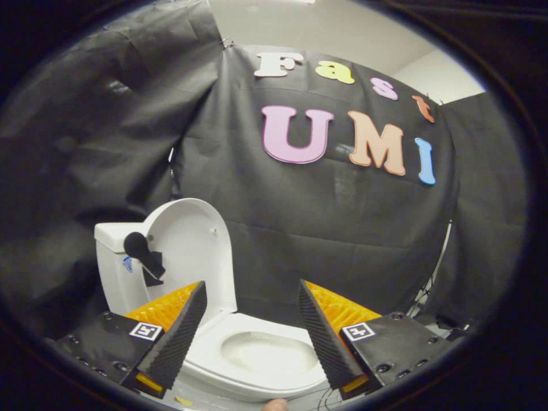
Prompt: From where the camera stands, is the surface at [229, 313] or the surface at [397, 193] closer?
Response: The surface at [229, 313] is nearer.

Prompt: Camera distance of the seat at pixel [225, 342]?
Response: The camera is 333 mm from the seat at pixel [225, 342].

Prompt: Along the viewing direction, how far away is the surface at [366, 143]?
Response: It's 796 mm away.

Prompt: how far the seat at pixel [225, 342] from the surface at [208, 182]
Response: Roughly 696 mm in a straight line.

